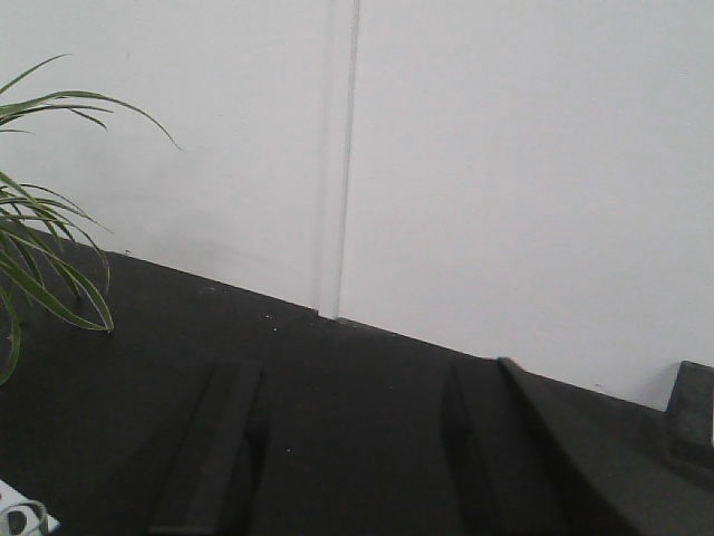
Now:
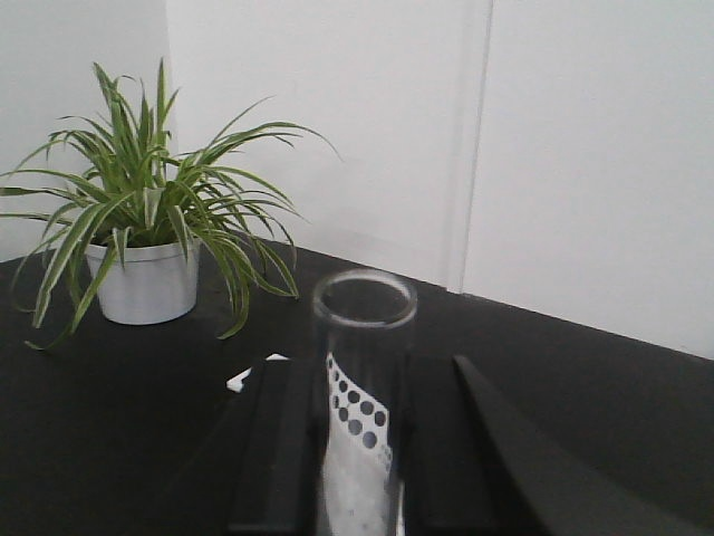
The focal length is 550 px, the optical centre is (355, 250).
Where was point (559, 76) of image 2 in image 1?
[446, 41]
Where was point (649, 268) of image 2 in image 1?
[558, 289]
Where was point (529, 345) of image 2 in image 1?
[410, 391]
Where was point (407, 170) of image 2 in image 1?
[267, 162]
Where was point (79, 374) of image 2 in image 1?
out of view
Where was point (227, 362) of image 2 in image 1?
out of view
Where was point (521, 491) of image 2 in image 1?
on the gripper
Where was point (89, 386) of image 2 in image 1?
out of view
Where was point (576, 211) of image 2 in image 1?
[469, 216]
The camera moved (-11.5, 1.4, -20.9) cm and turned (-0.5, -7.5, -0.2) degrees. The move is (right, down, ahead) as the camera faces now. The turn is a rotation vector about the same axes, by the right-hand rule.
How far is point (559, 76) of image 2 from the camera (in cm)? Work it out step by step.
In image 1: (446, 41)
Lens distortion: small
Corrected for the turn = (446, 41) rotated by (0.5, 7.5, 0.2) degrees = (523, 29)
Disparity in y = 29 - 76 = -47 px
Pixels from centre = 29 - 250 = -221 px
Depth = (focal length · move down - pixels from centre · move ahead) / disparity = (550 · 1.4 - (-221) · (-20.9)) / (-47) = (770 - 4618.9) / (-47) = -3848.9 / (-47) = 81.9 cm
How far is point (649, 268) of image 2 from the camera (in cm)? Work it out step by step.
In image 1: (558, 289)
Lens distortion: small
Corrected for the turn = (558, 289) rotated by (0.5, 7.5, 0.2) degrees = (644, 287)
Disparity in y = 287 - 268 = 19 px
Pixels from centre = 287 - 250 = 37 px
Depth = (focal length · move down - pixels from centre · move ahead) / disparity = (550 · 1.4 - 37 · (-20.9)) / 19 = (770 - (-773.3)) / 19 = 1543.3 / 19 = 81.2 cm
